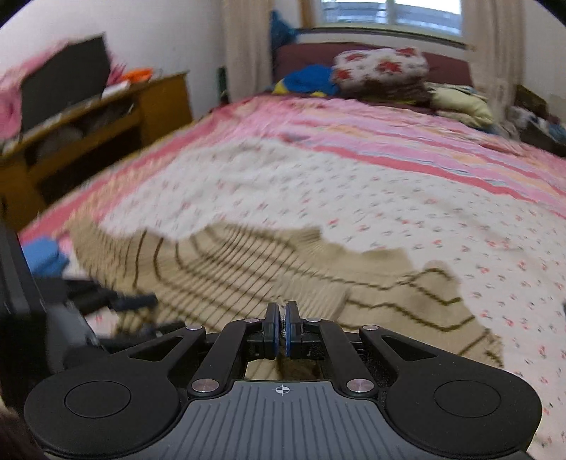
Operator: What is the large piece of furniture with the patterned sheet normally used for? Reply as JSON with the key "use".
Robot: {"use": "sleeping"}
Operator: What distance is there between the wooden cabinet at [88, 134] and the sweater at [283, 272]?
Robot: 114.9 cm
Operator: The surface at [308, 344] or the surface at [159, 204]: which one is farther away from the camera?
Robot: the surface at [159, 204]
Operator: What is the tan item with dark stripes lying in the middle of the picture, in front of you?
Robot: a striped sweater
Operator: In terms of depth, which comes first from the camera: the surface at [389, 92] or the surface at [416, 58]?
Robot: the surface at [416, 58]
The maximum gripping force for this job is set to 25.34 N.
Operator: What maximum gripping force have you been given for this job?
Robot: 25.34 N
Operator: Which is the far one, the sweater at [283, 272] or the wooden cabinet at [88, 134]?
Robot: the wooden cabinet
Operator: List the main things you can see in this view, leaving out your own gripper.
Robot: bed, striped garment, pillow, wooden furniture, window, curtains
